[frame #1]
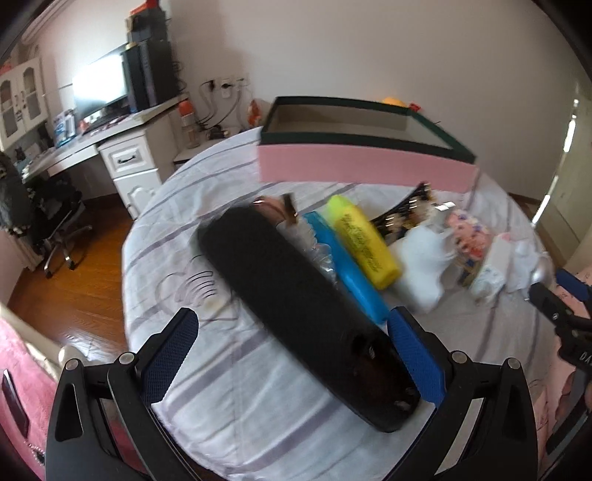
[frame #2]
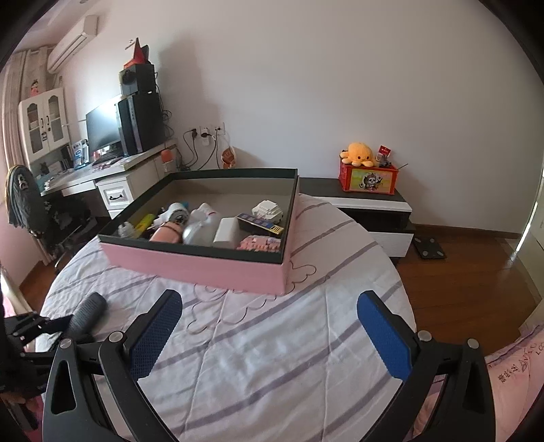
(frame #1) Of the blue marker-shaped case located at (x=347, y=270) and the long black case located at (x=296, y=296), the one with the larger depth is the blue marker-shaped case.
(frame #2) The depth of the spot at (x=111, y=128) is 42.6 in.
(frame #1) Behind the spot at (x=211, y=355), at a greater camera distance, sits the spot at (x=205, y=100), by 37.4 in.
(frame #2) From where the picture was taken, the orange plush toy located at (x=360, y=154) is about 38.8 in away.
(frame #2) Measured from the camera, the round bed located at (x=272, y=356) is 6.2 in away.
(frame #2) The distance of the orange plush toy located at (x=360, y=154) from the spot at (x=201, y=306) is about 42.6 in.
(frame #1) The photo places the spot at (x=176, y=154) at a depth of 39.6 in.
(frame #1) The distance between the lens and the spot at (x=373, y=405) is 3.2 in.
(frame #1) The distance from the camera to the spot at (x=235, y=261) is 4.7 in.
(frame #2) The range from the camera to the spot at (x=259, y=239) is 9.3 in.
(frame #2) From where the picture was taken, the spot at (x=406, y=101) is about 35.2 in away.
